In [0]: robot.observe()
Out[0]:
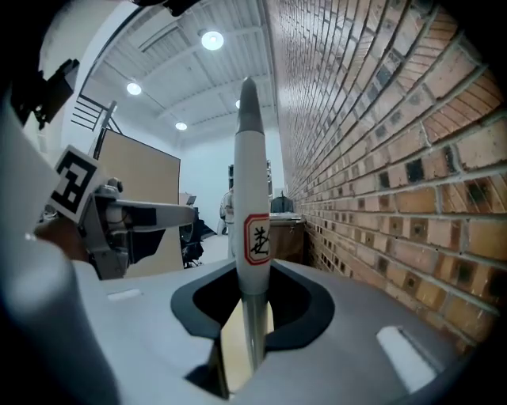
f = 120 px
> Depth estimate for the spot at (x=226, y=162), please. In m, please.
5.3 metres
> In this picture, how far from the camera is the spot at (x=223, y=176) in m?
5.3 metres
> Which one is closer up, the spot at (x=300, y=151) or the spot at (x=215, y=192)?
the spot at (x=300, y=151)
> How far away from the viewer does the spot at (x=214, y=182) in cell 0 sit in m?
5.4 metres
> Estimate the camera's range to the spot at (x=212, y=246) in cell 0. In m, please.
3.6 metres
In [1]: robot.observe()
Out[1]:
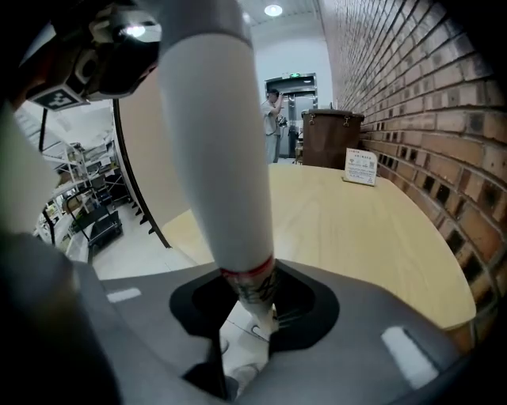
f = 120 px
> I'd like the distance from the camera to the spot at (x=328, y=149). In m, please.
0.7 metres
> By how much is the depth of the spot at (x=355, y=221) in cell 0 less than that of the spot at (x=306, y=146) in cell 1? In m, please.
0.4 metres
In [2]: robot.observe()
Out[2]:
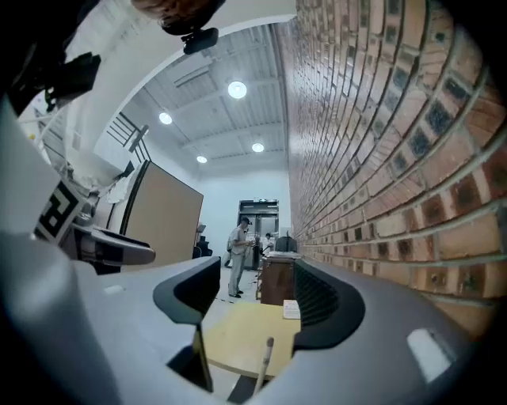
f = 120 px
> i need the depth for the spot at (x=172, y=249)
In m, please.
1.1 metres
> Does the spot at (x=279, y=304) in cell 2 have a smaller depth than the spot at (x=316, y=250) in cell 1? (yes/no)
no
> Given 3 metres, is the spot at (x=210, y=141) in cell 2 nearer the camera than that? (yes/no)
no
